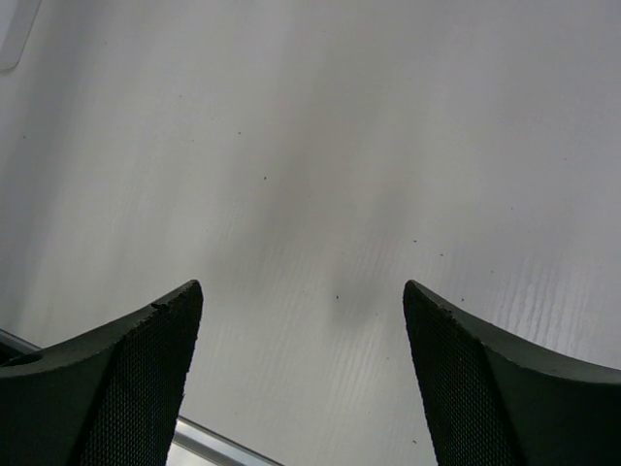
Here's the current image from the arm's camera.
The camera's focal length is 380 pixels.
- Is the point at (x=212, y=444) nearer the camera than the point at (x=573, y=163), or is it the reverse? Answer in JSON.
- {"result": "point at (x=573, y=163)"}
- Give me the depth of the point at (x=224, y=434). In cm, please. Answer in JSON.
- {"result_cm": 29.8}
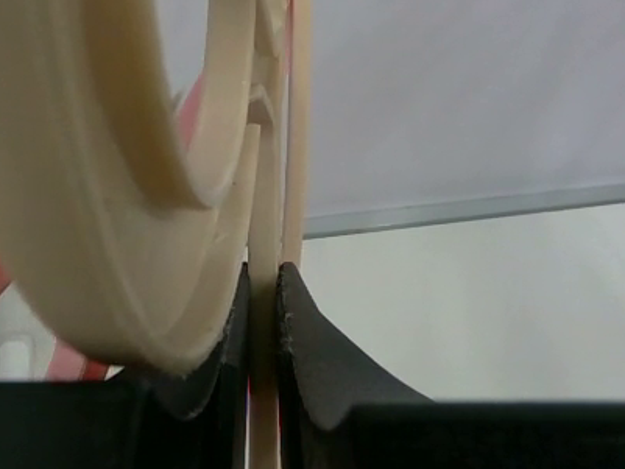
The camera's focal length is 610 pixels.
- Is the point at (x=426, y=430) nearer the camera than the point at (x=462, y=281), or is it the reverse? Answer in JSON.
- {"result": "point at (x=426, y=430)"}
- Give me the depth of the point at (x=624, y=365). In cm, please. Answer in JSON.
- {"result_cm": 66.4}
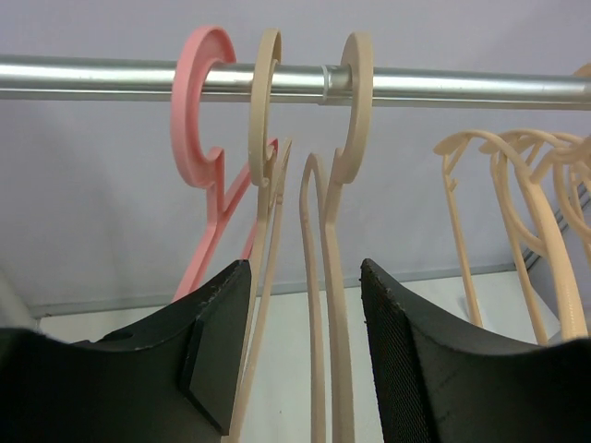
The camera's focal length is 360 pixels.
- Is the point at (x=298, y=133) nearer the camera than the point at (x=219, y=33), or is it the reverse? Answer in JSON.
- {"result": "point at (x=219, y=33)"}
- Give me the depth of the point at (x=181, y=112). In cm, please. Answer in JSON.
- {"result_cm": 15.1}
